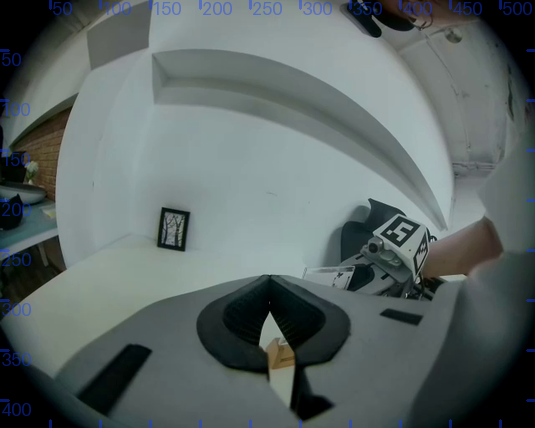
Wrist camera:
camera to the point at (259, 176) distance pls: 19.0 in.
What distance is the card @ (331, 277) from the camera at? 5.7 in.
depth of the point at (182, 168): 16.1 in.
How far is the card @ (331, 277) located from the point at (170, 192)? 21.8 in.
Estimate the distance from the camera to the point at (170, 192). 16.2 in.
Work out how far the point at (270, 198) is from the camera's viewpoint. 19.9 in.
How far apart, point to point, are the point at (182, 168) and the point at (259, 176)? 11.8 in.
